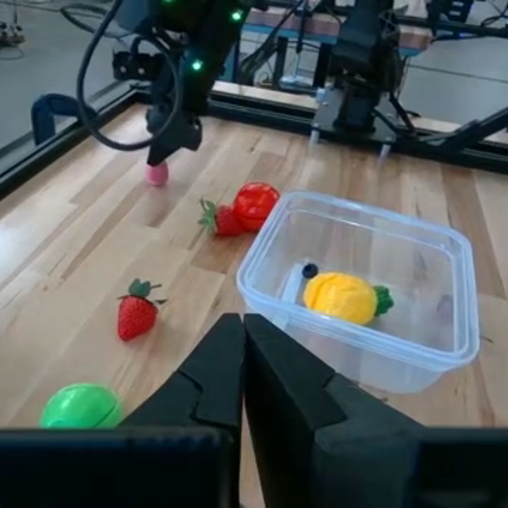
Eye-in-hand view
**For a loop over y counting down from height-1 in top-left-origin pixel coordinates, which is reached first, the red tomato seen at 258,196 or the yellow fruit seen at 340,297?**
the yellow fruit

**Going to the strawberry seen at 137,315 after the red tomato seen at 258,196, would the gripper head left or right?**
left

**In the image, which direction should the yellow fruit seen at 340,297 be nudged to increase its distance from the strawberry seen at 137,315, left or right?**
right

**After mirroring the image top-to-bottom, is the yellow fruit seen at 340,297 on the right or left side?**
right

